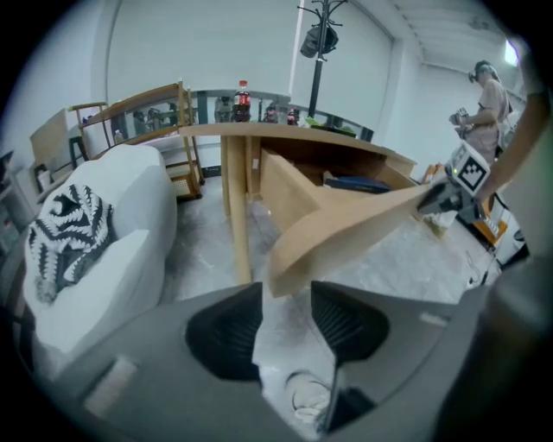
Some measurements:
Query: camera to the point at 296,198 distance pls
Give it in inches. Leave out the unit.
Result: 5
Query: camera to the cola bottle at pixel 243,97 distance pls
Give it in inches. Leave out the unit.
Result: 13
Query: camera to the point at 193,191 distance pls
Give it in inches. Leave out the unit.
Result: 28
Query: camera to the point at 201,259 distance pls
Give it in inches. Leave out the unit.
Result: 18
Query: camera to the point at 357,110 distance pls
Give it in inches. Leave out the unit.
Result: 53
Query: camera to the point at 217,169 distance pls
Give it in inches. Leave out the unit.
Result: 41
